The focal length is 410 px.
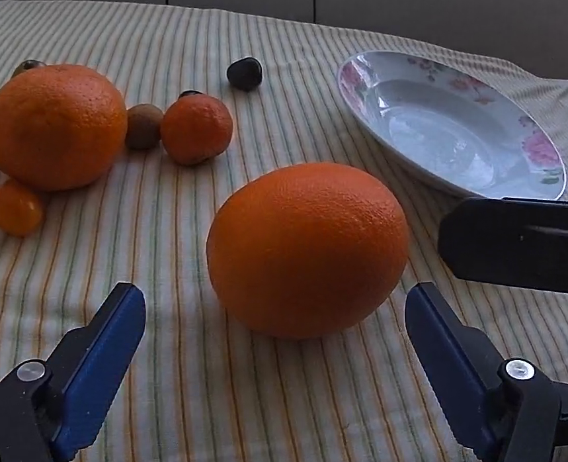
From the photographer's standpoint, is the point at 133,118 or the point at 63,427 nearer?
the point at 63,427

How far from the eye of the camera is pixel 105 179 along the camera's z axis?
0.635 feet

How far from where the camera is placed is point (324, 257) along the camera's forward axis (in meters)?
0.121

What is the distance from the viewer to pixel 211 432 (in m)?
0.130

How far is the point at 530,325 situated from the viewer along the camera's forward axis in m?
0.188

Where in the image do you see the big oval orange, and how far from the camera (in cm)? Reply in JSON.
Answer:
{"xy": [308, 249], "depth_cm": 12.0}

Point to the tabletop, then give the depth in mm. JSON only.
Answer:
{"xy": [217, 433], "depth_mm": 130}

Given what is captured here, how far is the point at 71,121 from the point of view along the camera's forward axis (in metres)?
0.152

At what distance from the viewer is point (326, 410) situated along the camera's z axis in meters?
0.144

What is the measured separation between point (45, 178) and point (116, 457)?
0.121 m

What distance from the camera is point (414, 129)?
276 millimetres

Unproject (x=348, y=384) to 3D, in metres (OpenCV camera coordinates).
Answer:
(0.026, 0.061, 0.152)

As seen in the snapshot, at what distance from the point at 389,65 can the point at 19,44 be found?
0.313 m

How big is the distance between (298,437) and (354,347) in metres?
0.046

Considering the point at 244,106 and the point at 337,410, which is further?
the point at 244,106

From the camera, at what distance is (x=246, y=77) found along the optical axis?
0.869ft

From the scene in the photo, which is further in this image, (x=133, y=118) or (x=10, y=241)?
(x=133, y=118)

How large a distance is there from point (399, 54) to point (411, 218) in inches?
6.26

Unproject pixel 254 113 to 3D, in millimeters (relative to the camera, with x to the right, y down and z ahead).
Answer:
(-19, -78, 261)
